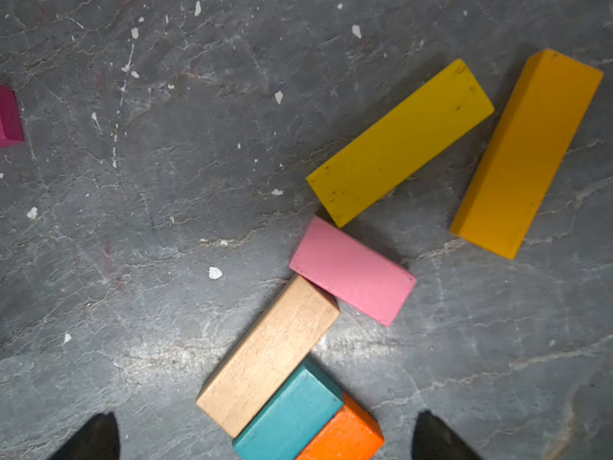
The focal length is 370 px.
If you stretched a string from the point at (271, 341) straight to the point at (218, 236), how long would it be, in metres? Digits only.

0.061

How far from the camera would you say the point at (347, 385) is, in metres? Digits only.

0.217

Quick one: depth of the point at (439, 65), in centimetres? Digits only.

19.8

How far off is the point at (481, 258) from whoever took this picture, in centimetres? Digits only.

21.0

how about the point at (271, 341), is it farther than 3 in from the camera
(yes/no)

Yes

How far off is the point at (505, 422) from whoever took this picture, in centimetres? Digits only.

22.1

